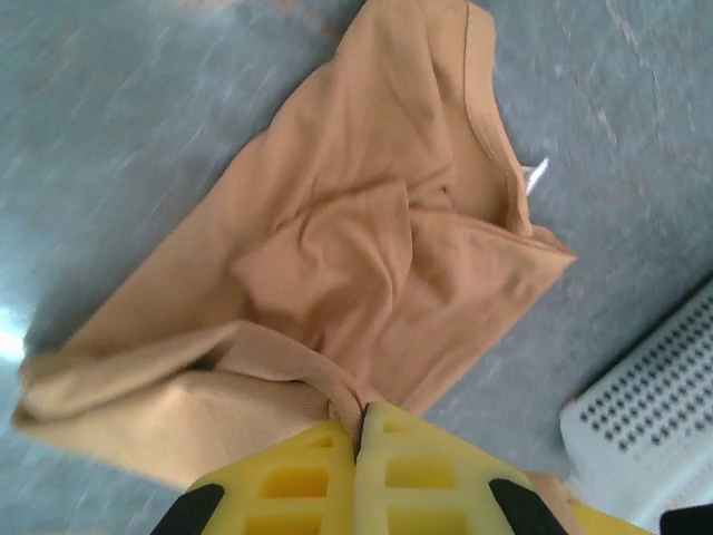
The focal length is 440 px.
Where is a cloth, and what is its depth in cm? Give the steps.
Location: (364, 231)
Opposite edges: (147, 474), (495, 104)
Span in the image = sqrt((495 - 147)^2 + (474 - 104)^2) = 508 px
Physical span ≈ 24.0 cm
Distance from the camera = focal length * physical span / span in the image = 440 * 24.0 / 508 = 20.8 cm
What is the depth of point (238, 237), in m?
0.181
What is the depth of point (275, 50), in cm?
15.6
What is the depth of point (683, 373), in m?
0.393
